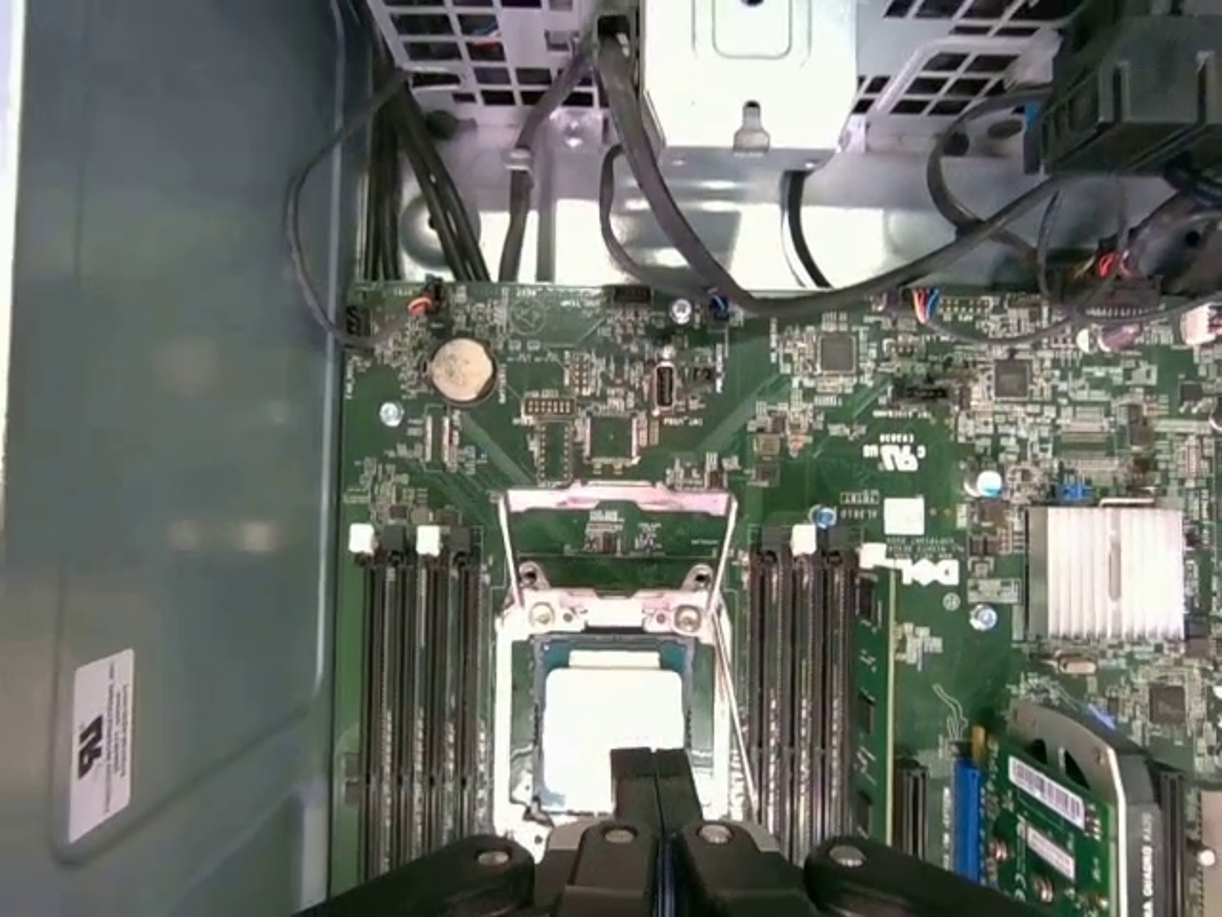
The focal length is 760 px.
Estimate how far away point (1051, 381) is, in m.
0.25
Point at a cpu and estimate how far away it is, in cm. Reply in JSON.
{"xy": [611, 711], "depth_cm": 23.6}
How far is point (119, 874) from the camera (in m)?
0.14
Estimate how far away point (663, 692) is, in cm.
23.6
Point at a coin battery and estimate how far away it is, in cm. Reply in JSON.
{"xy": [457, 369], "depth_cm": 24.3}
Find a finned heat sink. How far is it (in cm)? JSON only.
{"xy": [1102, 570], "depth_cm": 23.8}
